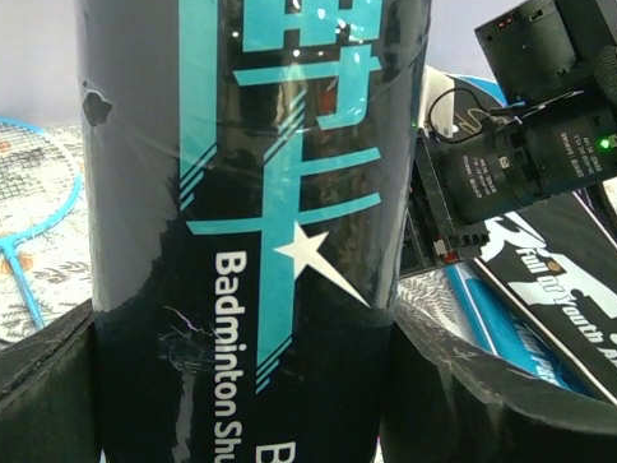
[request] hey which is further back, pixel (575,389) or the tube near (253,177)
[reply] pixel (575,389)
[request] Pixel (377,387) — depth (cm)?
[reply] 11.0 cm
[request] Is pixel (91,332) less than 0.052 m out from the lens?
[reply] no
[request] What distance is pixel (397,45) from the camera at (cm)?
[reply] 8.7 cm
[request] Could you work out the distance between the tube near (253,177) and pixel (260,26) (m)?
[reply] 0.021 m
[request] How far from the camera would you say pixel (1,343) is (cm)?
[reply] 39.1 cm
